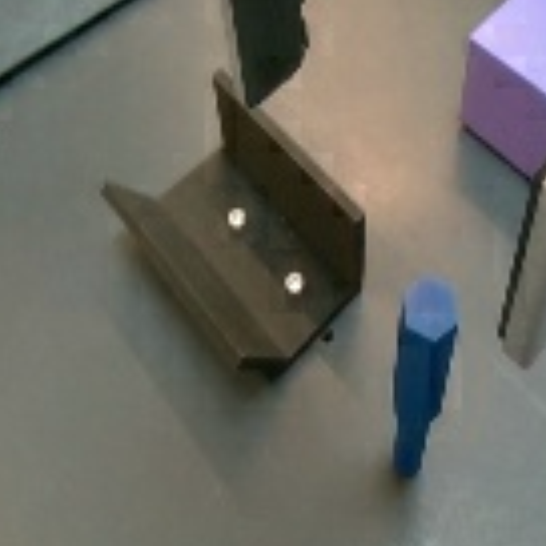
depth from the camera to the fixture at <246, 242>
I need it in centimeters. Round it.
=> The fixture at <246, 242> sits about 37 cm away.
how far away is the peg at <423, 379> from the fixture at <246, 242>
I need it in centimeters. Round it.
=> It comes to 16 cm.
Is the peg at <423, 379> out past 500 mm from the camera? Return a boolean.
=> false
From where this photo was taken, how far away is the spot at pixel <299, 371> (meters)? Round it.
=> I'd say 0.34 m.
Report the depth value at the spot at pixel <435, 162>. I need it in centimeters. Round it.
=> Maybe 40 cm.
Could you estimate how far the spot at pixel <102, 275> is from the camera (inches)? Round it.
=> It's 15 in away.
